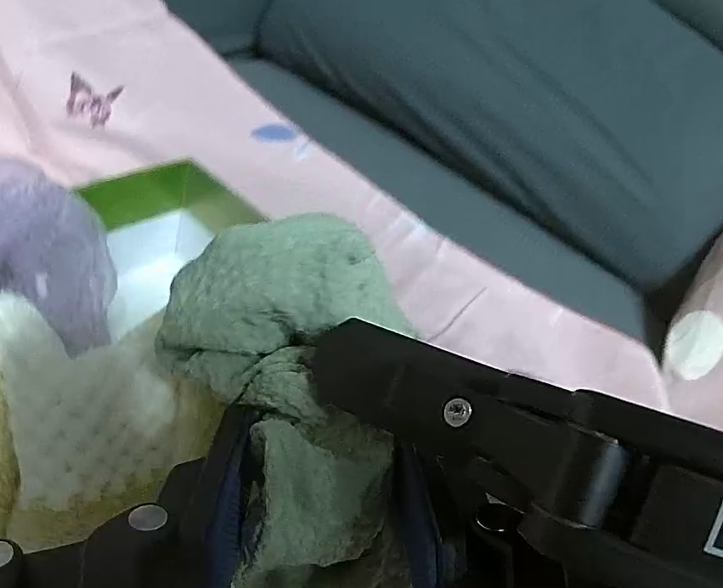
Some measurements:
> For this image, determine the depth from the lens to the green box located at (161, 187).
26.4 centimetres.
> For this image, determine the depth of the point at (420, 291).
39.0 centimetres.
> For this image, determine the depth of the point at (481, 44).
54.5 centimetres.
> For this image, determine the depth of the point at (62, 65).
37.0 centimetres.
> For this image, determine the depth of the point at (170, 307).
11.8 centimetres.
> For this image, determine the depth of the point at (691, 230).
50.0 centimetres.
